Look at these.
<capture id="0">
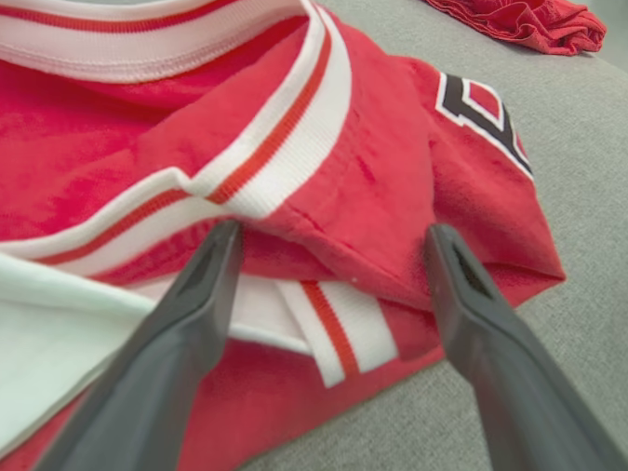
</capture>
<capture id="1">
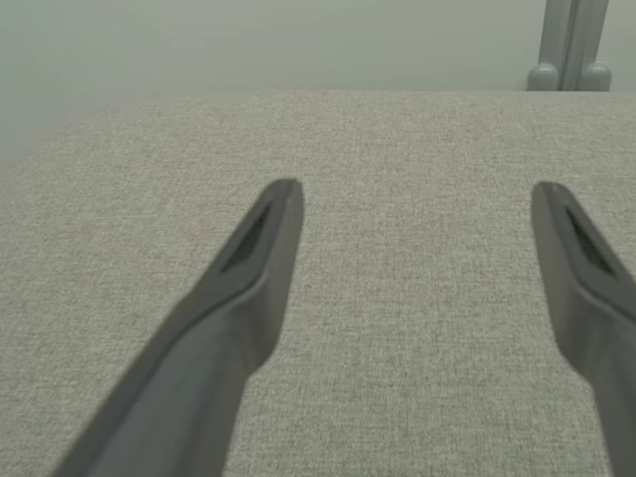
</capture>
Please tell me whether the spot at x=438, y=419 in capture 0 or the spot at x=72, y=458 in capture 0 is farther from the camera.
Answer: the spot at x=438, y=419 in capture 0
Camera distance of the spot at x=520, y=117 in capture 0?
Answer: Roughly 0.303m from the viewpoint.
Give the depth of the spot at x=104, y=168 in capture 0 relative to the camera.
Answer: Approximately 0.126m.
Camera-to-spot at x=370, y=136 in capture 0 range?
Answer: Roughly 0.114m.
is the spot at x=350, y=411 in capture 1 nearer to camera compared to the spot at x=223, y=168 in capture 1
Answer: Yes
